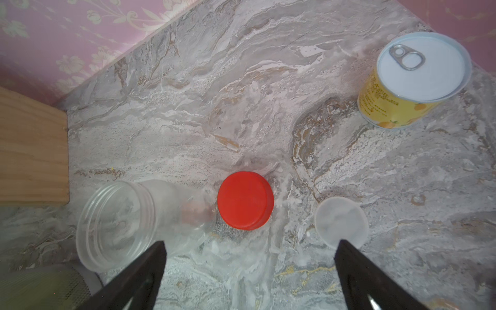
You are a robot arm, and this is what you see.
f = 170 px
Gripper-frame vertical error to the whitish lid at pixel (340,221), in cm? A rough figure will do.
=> 7 cm down
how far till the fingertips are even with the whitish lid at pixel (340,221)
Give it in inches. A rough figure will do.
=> 3 in
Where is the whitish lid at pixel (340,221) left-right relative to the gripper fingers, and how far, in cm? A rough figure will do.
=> 11 cm right
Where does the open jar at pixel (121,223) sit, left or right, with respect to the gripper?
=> left
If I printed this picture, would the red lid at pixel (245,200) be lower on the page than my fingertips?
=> no
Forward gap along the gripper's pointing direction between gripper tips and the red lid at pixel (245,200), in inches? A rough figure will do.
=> 4 in
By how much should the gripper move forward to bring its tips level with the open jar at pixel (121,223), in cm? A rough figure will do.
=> 4 cm
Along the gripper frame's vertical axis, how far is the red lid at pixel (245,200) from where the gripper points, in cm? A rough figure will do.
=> 6 cm down
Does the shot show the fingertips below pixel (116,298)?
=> no
